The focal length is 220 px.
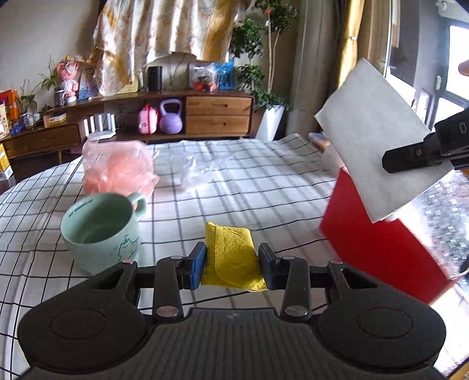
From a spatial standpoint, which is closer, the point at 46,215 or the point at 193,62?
the point at 46,215

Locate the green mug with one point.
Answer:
(101, 231)

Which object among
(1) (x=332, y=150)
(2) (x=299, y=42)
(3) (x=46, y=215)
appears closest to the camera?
(3) (x=46, y=215)

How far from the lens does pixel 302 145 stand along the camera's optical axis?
588mm

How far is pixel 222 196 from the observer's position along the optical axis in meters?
0.363

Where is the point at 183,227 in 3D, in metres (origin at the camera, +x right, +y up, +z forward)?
(-0.067, -0.046, 0.294)

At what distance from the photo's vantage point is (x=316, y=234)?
0.984ft

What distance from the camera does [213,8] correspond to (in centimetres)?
124.3

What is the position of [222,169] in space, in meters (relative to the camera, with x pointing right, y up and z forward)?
(-0.023, 0.051, 0.447)

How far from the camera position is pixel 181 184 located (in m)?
0.386

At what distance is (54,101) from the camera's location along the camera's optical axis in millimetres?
1183

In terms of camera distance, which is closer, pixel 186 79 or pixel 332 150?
pixel 332 150

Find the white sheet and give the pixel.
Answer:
(378, 146)

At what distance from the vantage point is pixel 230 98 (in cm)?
148.6

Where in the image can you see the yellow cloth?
(231, 257)

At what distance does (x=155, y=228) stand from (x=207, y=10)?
5.734 feet

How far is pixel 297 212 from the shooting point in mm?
341

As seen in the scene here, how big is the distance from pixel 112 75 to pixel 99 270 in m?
1.700

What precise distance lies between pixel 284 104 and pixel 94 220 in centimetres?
171.5

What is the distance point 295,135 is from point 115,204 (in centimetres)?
55.0

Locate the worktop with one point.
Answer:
(235, 198)

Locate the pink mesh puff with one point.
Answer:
(117, 167)
